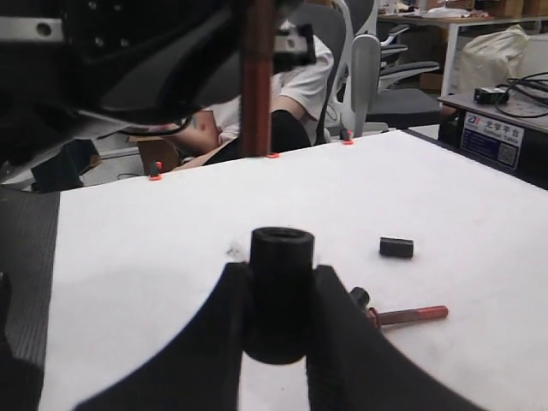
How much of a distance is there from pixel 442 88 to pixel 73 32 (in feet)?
11.658

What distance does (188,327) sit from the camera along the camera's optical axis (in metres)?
0.084

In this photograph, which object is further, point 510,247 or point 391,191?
point 391,191

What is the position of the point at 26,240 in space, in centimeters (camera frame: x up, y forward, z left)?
(-6.3, 49.1, 29.4)

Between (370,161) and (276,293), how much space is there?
0.585 m

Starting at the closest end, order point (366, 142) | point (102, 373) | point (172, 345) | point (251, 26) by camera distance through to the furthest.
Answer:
point (172, 345)
point (251, 26)
point (102, 373)
point (366, 142)

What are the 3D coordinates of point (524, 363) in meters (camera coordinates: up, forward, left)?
(-0.128, 0.303, -0.177)

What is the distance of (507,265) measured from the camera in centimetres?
41.0

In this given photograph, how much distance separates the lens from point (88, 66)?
0.128 metres

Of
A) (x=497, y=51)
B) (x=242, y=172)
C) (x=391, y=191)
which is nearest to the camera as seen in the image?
(x=391, y=191)

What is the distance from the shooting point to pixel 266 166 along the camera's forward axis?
26.40 inches

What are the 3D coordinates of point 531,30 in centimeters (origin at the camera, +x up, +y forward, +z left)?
(118.4, 318.7, -191.9)

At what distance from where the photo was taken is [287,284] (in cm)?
10.8

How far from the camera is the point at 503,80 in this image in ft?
9.478

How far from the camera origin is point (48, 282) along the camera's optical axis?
415 millimetres

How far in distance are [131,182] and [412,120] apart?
5.421ft

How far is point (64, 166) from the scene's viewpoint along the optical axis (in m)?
1.807

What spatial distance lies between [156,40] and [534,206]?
1.721 ft

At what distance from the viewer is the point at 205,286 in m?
0.398

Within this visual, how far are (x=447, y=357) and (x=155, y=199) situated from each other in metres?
0.409

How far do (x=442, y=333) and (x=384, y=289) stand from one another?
0.064 metres

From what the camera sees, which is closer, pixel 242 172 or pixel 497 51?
pixel 242 172

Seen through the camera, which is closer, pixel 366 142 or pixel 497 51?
pixel 366 142
